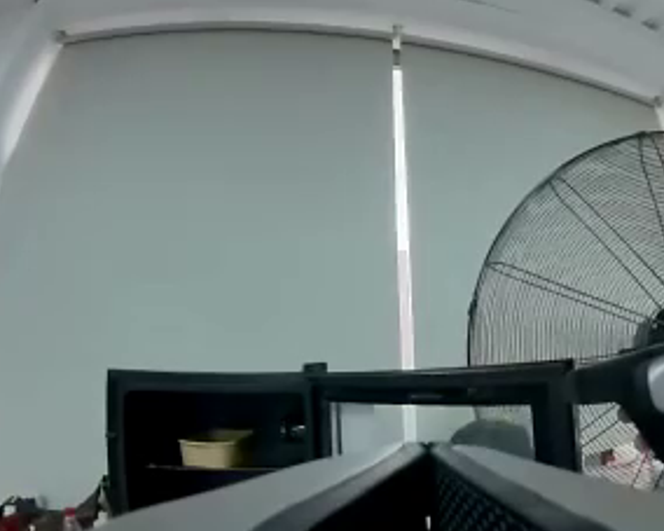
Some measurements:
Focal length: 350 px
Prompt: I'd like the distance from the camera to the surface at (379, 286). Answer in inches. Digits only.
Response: 49.1

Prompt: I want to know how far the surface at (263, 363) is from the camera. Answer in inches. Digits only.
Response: 46.5

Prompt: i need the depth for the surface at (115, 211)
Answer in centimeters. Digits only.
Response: 130.9

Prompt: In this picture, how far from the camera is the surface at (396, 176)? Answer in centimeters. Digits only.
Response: 135.6

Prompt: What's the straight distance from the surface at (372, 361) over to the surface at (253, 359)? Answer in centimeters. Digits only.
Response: 40.2

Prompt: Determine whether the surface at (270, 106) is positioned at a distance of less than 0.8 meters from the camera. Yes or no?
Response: No

